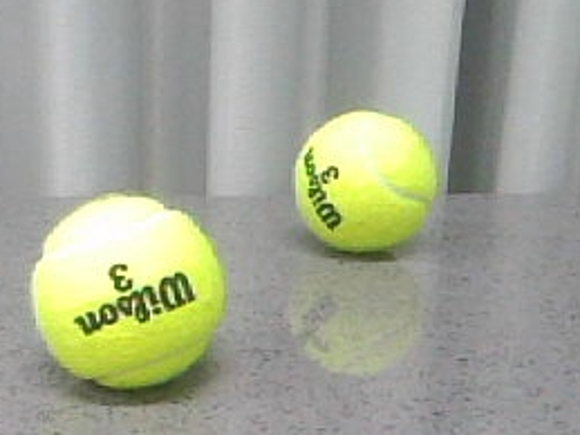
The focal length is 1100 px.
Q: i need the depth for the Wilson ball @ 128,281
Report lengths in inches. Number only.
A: 14.7
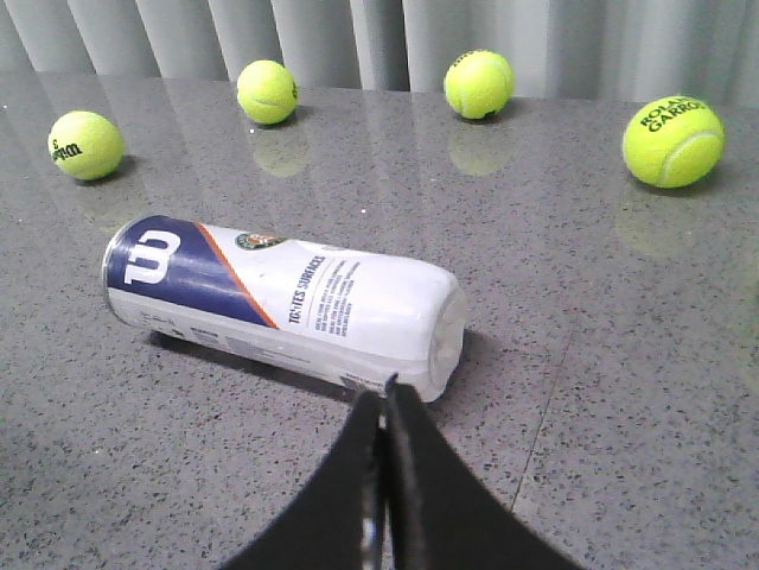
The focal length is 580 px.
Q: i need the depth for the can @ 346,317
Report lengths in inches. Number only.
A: 11.3
